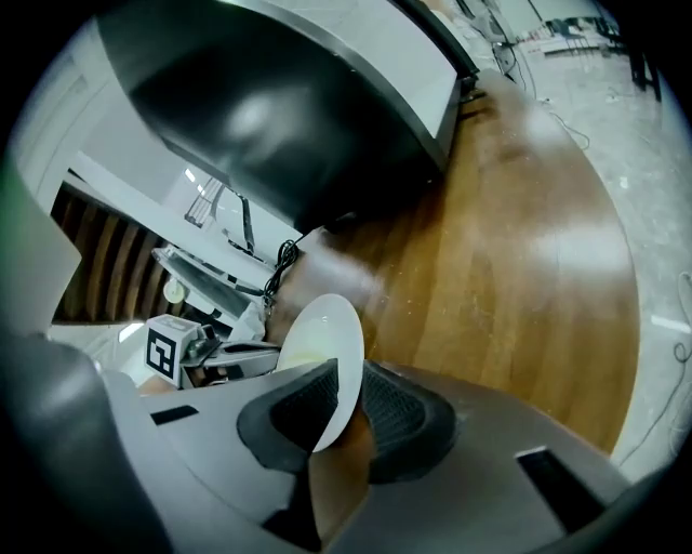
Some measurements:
checking depth order, point 495,332 or point 283,285 nearer the camera? -> Point 495,332.
how far point 268,207 from point 294,248
Answer in mm. A rough figure will do. -> 136 mm.
How far into the scene is point 327,282, counting from the camera? Answer in mm. A rough figure will do. -> 228 mm.
Depth of point 333,266 from the viewer? Answer in mm. A rough figure will do. -> 236 mm.
Camera distance of point 268,207? Answer in mm. A rough figure will do. -> 338 mm.
From where this photo was taken, how far away is point 294,248? Answer in mm. A rough figure will do. -> 443 mm.
I'd like the distance from the camera to point 257,211. Answer in mm. A rough figure will do. -> 1272 mm.
Next, the distance between point 495,332 and point 257,211. Answer in mm. A rough figure will do. -> 1624 mm.
